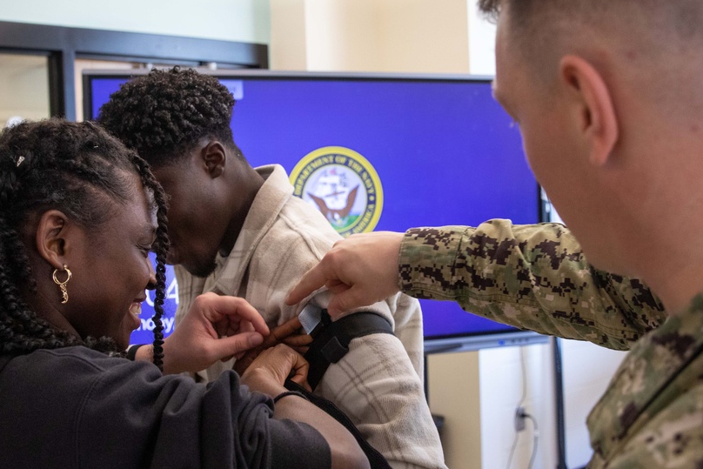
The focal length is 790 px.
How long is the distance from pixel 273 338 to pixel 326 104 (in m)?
1.41

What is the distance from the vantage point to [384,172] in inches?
105

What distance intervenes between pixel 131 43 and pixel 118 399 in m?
3.19

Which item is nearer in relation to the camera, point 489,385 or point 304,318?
point 304,318

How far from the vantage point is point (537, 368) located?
13.4ft

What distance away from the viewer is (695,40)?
605 millimetres

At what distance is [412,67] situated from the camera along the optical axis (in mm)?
4111

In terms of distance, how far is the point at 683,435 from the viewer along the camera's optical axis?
513 millimetres

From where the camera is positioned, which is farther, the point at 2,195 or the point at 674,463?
the point at 2,195

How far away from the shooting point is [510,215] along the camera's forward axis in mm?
2765

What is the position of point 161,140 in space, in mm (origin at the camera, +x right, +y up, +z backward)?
(-344, 170, -1424)

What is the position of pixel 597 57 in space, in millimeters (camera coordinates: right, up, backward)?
(194, 140, -627)

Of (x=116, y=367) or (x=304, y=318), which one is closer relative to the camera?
(x=116, y=367)

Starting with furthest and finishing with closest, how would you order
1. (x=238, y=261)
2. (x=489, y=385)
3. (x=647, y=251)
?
(x=489, y=385) > (x=238, y=261) > (x=647, y=251)

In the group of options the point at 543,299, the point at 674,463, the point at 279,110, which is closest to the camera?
the point at 674,463

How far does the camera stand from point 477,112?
2729 mm

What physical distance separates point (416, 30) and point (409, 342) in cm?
291

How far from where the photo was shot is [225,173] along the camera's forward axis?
4.84 feet

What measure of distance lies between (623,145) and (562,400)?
11.6ft

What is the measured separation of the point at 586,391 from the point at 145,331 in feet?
8.83

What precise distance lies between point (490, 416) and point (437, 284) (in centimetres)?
280

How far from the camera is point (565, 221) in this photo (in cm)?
74

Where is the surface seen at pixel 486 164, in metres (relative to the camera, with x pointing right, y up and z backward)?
(0.47, 0.24, -2.73)
